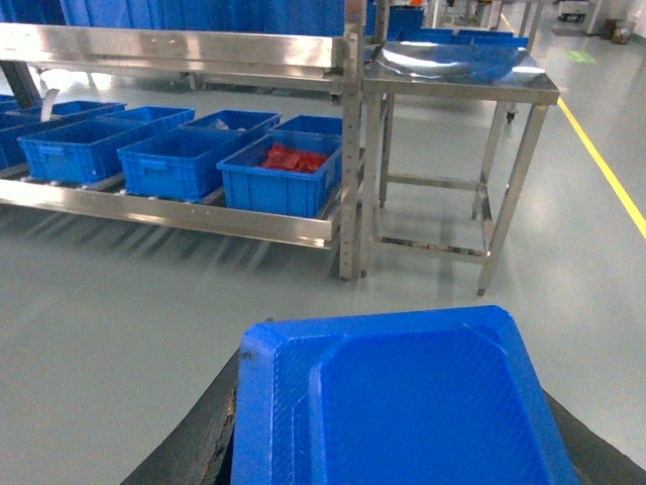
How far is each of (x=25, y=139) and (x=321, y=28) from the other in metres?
1.200

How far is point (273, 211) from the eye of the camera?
1.397 metres

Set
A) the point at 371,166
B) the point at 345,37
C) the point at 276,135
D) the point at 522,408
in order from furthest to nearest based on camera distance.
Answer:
the point at 276,135
the point at 371,166
the point at 345,37
the point at 522,408

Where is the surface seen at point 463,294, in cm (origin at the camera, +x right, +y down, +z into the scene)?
(51.7, 16.7, 160.8)

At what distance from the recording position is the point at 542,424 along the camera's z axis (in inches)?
2.49

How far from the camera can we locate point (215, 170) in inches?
60.71

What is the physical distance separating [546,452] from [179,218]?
1.534m

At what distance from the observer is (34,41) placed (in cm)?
118.9

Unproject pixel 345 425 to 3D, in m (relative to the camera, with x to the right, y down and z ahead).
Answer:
(0.002, 0.026, 0.062)

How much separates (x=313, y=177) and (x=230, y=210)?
325mm

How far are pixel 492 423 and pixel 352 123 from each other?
4.127ft

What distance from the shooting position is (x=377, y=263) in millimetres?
1765

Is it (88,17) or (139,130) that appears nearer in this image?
(88,17)

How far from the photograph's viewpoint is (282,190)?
4.413 ft

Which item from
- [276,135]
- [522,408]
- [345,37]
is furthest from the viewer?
[276,135]

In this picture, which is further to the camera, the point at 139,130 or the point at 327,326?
the point at 139,130

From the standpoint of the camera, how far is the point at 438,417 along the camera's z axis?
0.064 meters

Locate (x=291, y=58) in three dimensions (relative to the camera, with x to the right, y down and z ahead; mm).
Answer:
(-106, -500, 1047)

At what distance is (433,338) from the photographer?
2.68 inches

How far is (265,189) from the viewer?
135.8 centimetres

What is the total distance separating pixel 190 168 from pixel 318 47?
646 mm

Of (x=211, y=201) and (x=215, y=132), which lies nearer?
(x=211, y=201)
